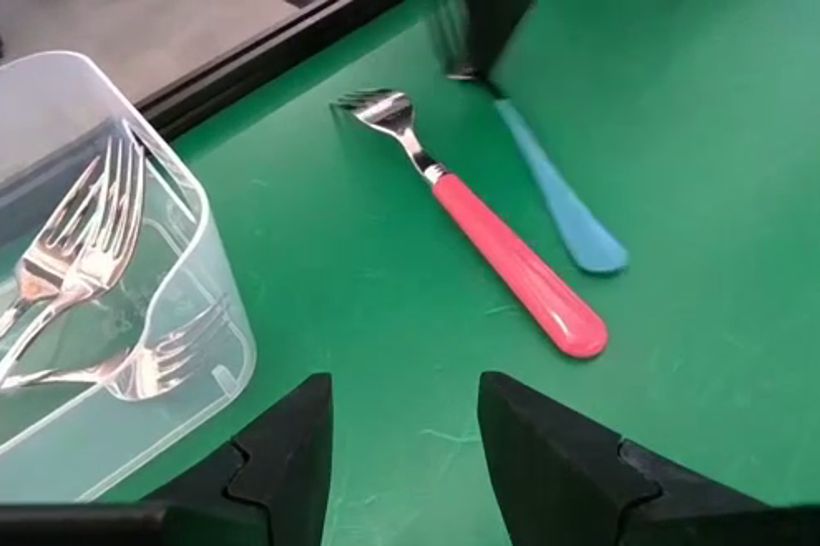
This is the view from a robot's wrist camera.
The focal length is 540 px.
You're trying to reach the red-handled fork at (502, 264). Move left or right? Right
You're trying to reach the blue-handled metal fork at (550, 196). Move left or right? Right
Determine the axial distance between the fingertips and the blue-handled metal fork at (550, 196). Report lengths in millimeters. ~146 millimeters
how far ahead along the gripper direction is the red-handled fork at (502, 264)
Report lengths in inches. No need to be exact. ~4 inches
